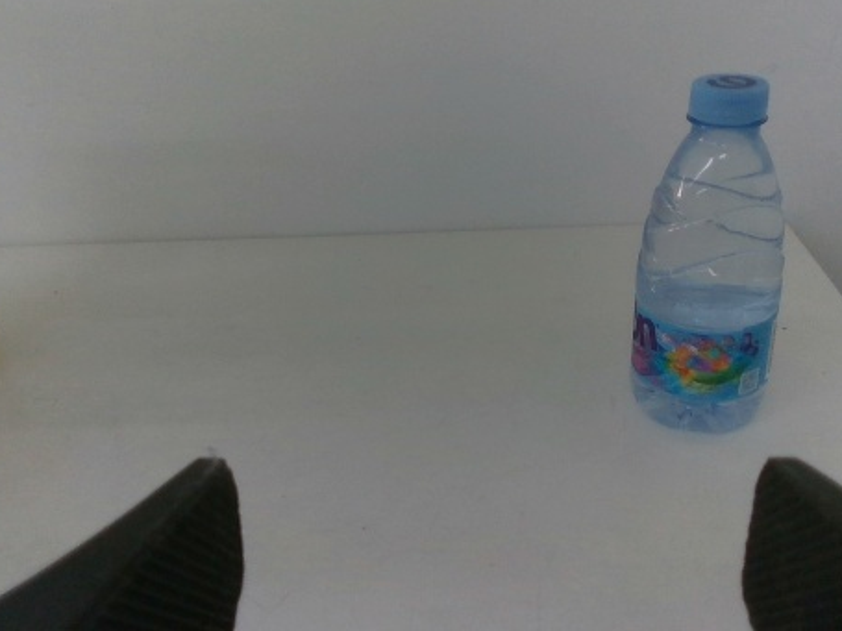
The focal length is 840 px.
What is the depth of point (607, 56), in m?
0.58
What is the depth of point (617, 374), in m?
0.46
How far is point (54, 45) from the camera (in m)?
0.59
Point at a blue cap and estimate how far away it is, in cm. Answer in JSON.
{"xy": [731, 95], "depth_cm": 33.0}
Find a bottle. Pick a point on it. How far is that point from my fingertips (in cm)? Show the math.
Where the fingertips would meet: pixel (496, 519), depth ≈ 11.9 cm
Bottle: pixel (711, 252), depth ≈ 36.1 cm
Forward = object depth − fingertip depth = 36.1 − 11.9 = 24.2 cm
Right of the fingertips ≈ 10.6 cm
Down from the fingertips ≈ -5.0 cm
Total distance = √(forward² + right² + down²) = √(24.2² + 10.6² + (-5.0)²) = 26.9 cm
